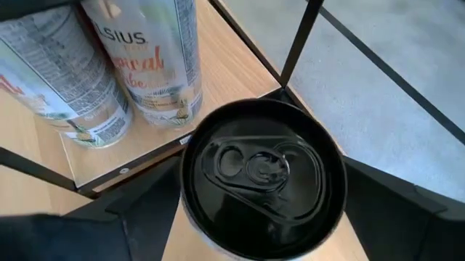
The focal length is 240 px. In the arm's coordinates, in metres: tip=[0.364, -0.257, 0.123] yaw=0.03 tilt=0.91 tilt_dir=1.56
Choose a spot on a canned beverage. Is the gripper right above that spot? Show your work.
Canned beverage: at (263, 174)
Going straight down, the gripper lands at: (255, 170)
Error right in the picture ≈ 0.002 m
Error up in the picture ≈ -0.006 m
Picture right, in the arm's axes = (cos(yaw), sin(yaw)) = (cos(0.03), sin(0.03)) = (1.000, 0.030)
Picture up, in the arm's axes = (-sin(yaw), cos(yaw)) = (-0.030, 1.000)
Move = error right × picture right + error up × picture up = 0.002 × (1.000, 0.030) + (-0.006) × (-0.030, 1.000) = (0.002, -0.006) m
Goal = tip + move = (0.364, -0.257) + (0.002, -0.006) = (0.366, -0.263) m
Distance to move = √(0.002² + (-0.006)²) = 0.006 m
Lined up (within 0.02 m)? 0.006 < 0.02, so yes
